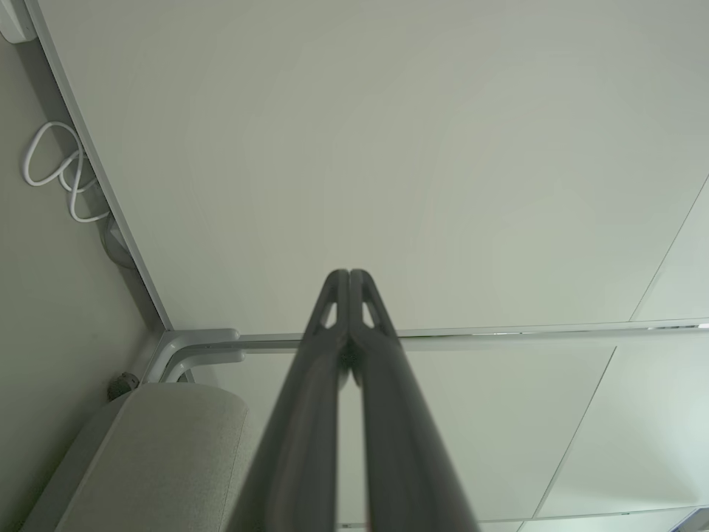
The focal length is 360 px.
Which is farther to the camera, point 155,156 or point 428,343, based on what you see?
point 428,343

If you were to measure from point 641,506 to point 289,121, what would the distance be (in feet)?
6.294

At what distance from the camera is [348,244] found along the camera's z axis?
2.457ft

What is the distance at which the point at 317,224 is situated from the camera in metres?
0.723

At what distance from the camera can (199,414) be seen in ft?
2.249

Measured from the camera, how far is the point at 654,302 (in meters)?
0.848

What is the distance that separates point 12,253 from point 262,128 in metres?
0.445

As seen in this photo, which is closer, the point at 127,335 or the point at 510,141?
the point at 510,141

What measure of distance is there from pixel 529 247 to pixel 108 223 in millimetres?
910

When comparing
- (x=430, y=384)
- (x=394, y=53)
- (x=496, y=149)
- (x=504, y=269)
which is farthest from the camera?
(x=430, y=384)

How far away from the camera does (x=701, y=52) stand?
0.554 metres

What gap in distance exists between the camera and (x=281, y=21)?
53.2cm

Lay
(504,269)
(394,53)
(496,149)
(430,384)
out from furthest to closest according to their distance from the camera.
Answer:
(430,384), (504,269), (496,149), (394,53)

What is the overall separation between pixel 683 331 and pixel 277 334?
3.348 feet

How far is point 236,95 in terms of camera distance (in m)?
0.590

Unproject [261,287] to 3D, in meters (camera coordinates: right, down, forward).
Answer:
(-0.207, 0.049, 0.807)

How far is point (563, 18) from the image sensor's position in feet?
1.742

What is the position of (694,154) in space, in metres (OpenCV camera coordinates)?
(0.654, -0.215, 0.651)

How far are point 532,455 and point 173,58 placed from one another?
1432 millimetres

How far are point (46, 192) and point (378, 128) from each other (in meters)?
0.596

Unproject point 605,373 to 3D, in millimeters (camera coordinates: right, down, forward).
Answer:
(677, 290, 949)

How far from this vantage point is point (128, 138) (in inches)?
24.58
